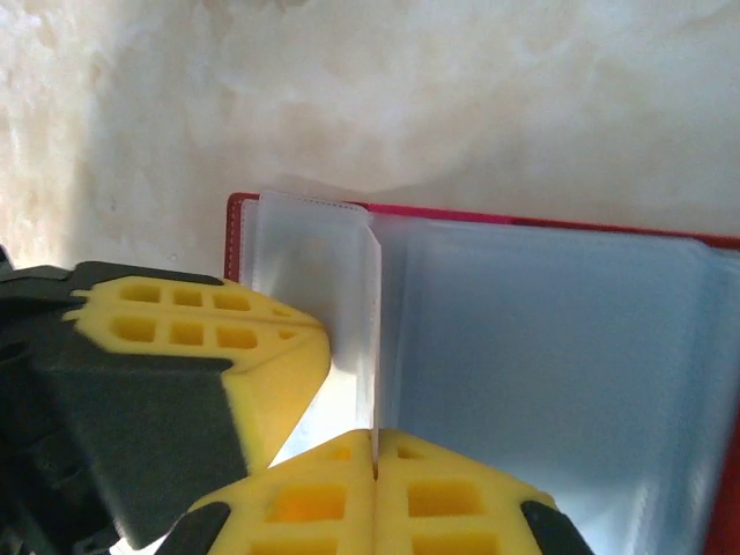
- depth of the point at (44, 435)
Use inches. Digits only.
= 3.8
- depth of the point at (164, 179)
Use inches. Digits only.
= 7.7
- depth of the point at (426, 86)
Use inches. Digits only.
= 4.6
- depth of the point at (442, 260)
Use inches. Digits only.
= 4.6
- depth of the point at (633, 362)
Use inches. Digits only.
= 3.6
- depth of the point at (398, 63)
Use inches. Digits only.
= 4.8
